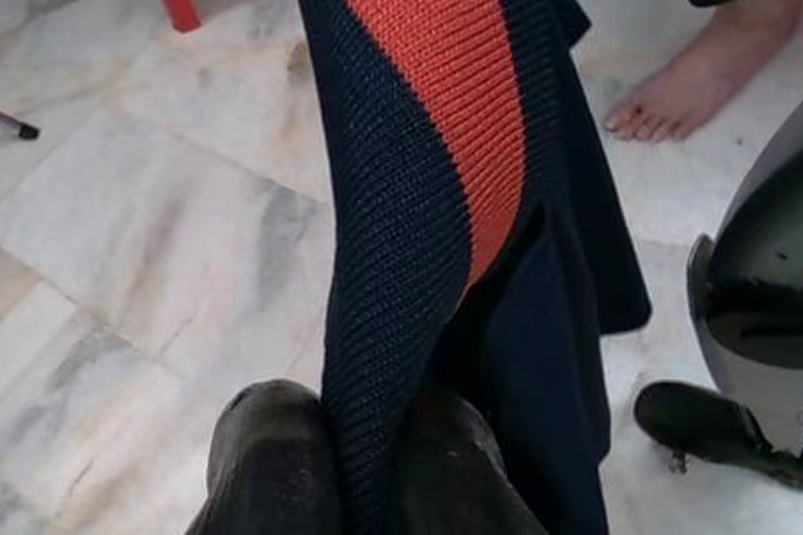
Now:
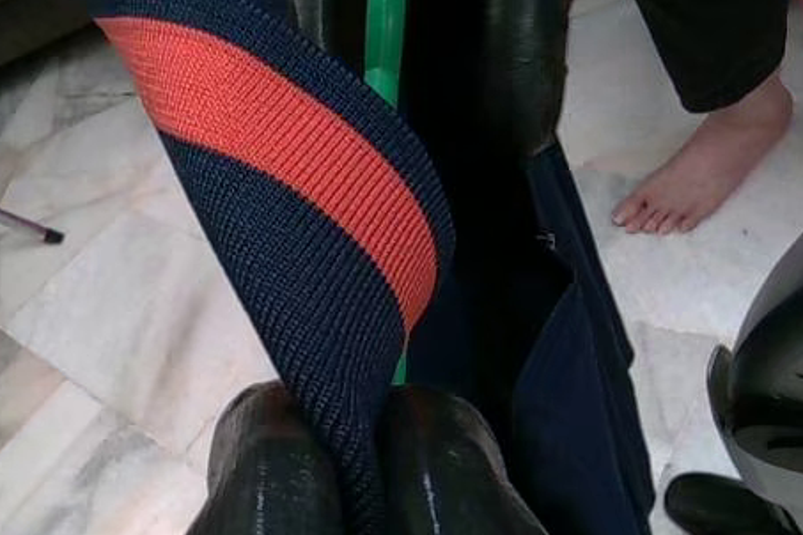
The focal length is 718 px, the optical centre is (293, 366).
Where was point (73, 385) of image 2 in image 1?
[48, 285]
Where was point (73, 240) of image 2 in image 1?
[49, 135]
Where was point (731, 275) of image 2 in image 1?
[721, 185]
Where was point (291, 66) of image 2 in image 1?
moved
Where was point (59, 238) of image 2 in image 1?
[34, 133]
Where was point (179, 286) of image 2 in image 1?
[158, 185]
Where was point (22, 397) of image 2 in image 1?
out of view
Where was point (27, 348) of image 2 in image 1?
[1, 247]
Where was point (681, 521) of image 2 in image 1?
[649, 428]
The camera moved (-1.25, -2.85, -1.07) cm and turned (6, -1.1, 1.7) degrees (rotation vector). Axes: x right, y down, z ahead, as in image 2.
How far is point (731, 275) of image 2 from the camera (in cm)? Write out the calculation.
Same point in image 1: (721, 185)
Lens distortion: small
With the camera's turn undone = (721, 185) rotated by (-6, 1.1, -1.7) degrees = (726, 249)
Shift in y = 249 - 275 = -26 px
Pixels from centre = 249 - 366 = -117 px
Depth = (focal length · move down - pixels from centre · move ahead) / shift = (718 · (-2.85) - (-117) · (-1.07)) / (-26) = (-2046.3 - 125.19) / (-26) = -2171.49 / (-26) = 83.5 cm
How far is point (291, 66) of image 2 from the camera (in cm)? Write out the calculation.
Same point in image 1: it moved, so can't triangulate
Estimated depth ≈ 7.4 cm
